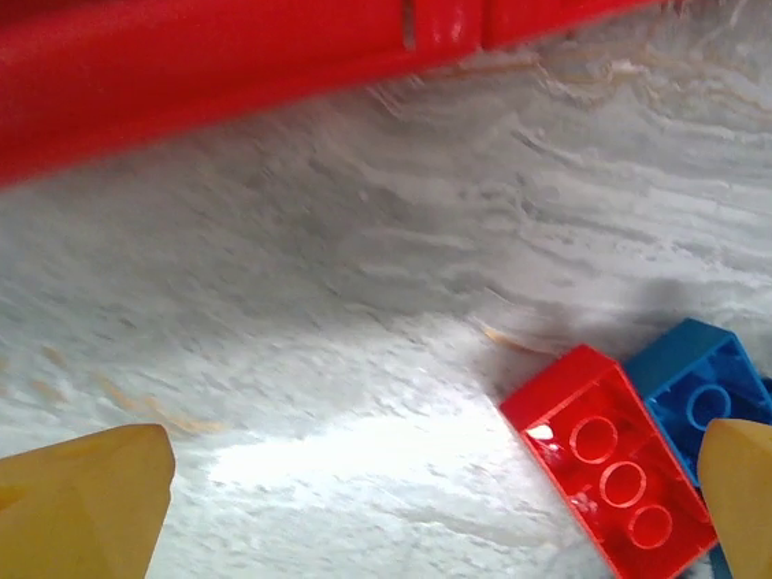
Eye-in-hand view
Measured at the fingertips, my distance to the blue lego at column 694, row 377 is 3.6 inches.
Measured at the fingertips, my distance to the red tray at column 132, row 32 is 3.5 inches.
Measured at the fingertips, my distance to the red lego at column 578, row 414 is 2.4 inches.
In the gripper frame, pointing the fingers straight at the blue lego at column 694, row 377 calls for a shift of 2.9 inches right and 0.9 inches down.
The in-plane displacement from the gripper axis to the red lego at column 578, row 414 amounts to 1.5 inches right and 1.1 inches down.
